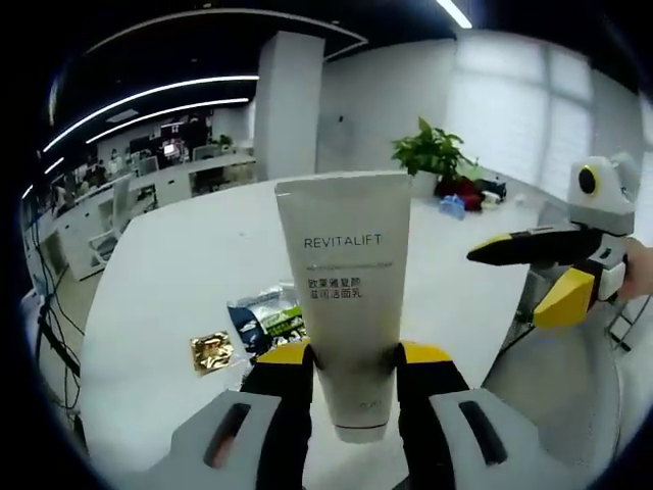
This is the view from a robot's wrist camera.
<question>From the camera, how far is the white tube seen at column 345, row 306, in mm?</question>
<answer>Approximately 85 mm</answer>
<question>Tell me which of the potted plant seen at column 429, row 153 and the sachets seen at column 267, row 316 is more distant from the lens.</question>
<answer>The potted plant</answer>
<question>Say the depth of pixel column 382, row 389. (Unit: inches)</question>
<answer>Approximately 4.1 in</answer>
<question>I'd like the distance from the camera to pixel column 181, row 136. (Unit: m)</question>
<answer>Approximately 2.758 m</answer>
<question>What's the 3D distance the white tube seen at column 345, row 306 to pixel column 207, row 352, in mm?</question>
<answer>Approximately 271 mm</answer>
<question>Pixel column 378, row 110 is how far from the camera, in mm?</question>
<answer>Approximately 2370 mm</answer>
